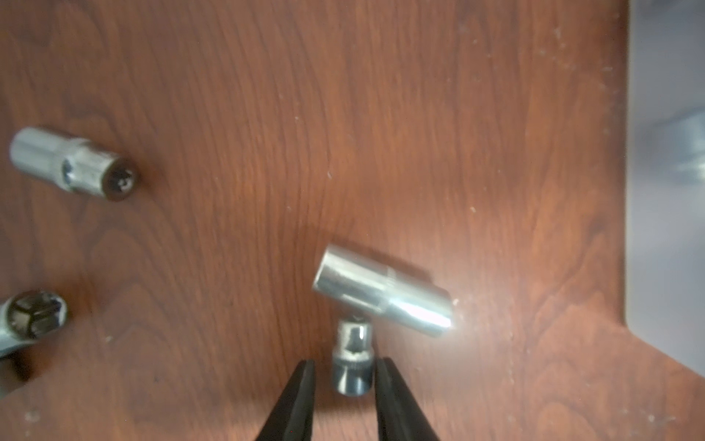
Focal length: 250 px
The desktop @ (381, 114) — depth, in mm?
The desktop @ (381, 114) sits about 92 mm away.
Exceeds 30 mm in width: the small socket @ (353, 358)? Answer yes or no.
No.
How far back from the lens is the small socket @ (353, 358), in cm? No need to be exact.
The camera is 9 cm from the small socket @ (353, 358).
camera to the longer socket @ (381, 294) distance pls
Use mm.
I'd estimate 87 mm.
